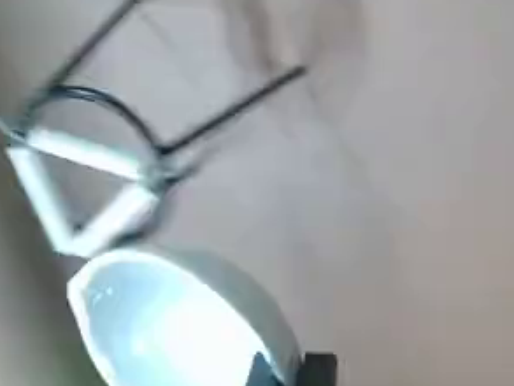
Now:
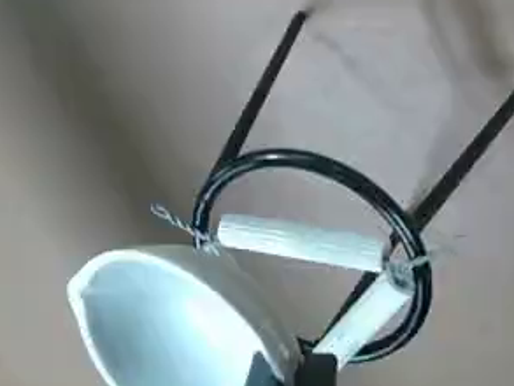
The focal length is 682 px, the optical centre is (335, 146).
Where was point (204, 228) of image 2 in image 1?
[22, 133]
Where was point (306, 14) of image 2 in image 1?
[136, 0]
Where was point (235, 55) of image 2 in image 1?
[78, 16]
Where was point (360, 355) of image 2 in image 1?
[119, 243]
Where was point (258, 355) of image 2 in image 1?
on the gripper
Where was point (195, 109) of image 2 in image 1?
[38, 51]
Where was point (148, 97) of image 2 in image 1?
out of view
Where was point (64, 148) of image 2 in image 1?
out of view
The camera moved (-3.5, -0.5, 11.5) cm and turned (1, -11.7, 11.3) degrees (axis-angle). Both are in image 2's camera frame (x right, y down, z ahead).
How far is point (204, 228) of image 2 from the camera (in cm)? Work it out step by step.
Same point in image 1: (22, 133)
Lens distortion: small
With the camera's turn undone = (22, 133) rotated by (-1, 11.7, -11.3) degrees = (182, 190)
Parallax in y = 190 - 228 = -38 px
Pixels from centre = 190 - 146 = 44 px
Depth = (focal length * move down - pixels from centre * move ahead) / parallax = (682 * (-0.5) - 44 * 11.5) / (-38) = (-341 - 506) / (-38) = -847 / (-38) = 22.3 cm
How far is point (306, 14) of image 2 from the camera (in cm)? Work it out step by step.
Same point in image 1: (136, 0)
Lens distortion: small
With the camera's turn undone = (136, 0) rotated by (-1, 11.7, -11.3) degrees = (258, 45)
Parallax in x = 258 - 306 = -48 px
Pixels from centre = 258 - 335 = -77 px
Depth = (focal length * move right - pixels from centre * move ahead) / parallax = (682 * (-3.5) - (-77) * 11.5) / (-48) = (-2387 - (-885.5)) / (-48) = -1501.5 / (-48) = 31.3 cm
